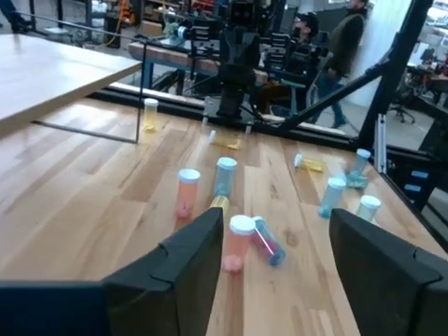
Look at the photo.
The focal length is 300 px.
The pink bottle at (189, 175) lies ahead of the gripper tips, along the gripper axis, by 24.5 centimetres.
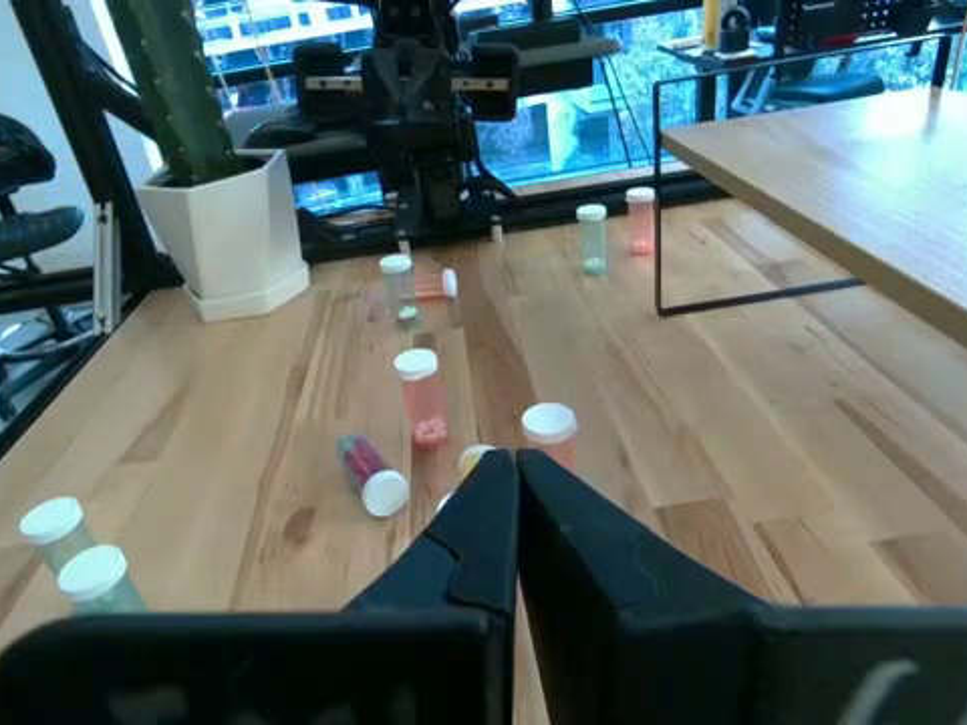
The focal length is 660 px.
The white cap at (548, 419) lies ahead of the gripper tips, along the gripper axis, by 20.4 centimetres.
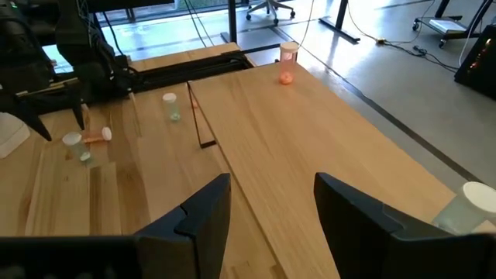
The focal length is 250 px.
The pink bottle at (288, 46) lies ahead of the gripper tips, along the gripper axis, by 29.3 centimetres.
